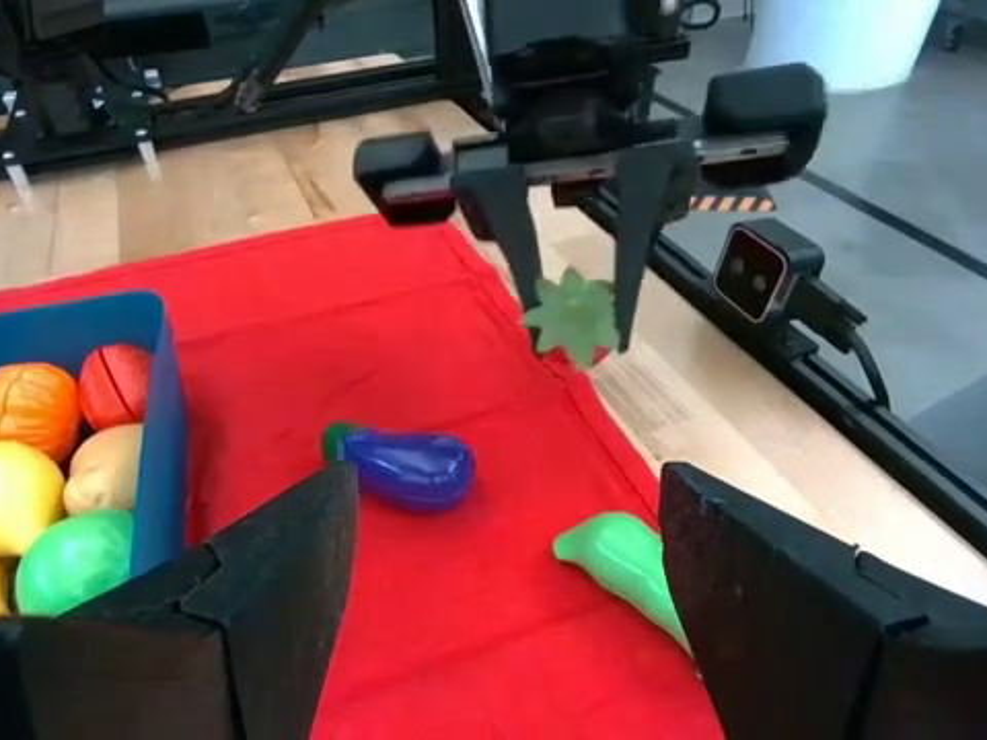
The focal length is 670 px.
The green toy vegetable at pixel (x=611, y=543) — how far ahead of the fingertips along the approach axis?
11.7 cm.
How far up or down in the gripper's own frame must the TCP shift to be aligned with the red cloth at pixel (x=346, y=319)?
Down by 4.9 cm.
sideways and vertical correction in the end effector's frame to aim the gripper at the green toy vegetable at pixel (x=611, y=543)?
Right by 5.0 cm; down by 8.8 cm.
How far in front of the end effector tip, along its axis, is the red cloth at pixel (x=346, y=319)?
29.3 cm.
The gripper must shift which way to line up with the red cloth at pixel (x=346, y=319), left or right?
Left.
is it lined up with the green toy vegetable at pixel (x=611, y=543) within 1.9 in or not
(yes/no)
No.
